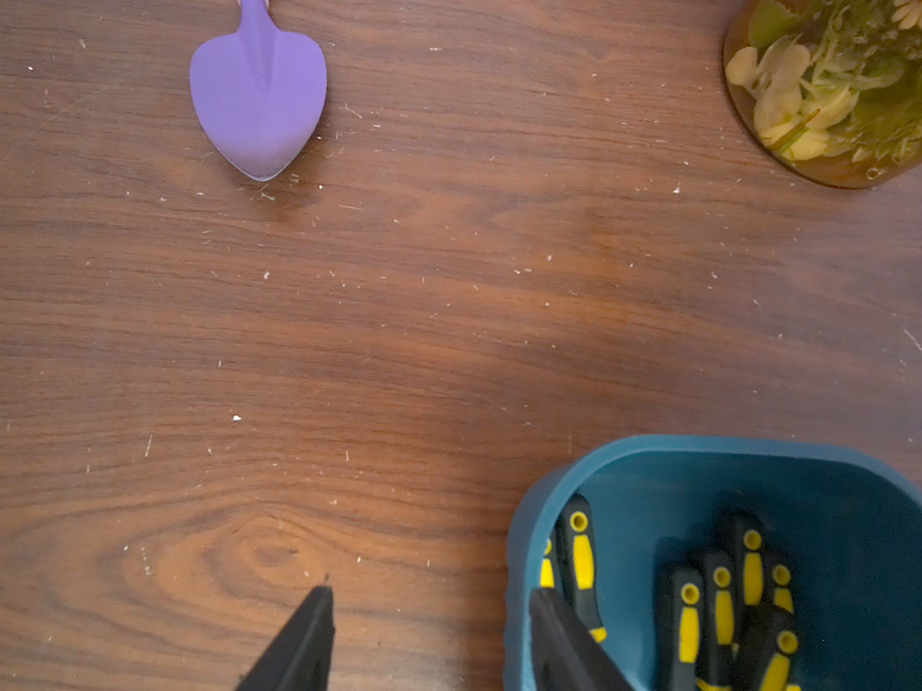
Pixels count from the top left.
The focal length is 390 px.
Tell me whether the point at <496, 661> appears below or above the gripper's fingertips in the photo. below
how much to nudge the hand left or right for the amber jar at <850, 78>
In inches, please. 8.6 inches right
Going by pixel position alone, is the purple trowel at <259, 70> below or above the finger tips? above
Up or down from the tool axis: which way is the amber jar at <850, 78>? up
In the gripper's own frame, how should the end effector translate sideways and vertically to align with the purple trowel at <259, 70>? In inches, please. 3.6 inches left; 5.2 inches up
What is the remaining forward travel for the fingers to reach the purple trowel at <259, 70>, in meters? 0.201 meters
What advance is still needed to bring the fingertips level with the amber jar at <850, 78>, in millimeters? 183 millimeters
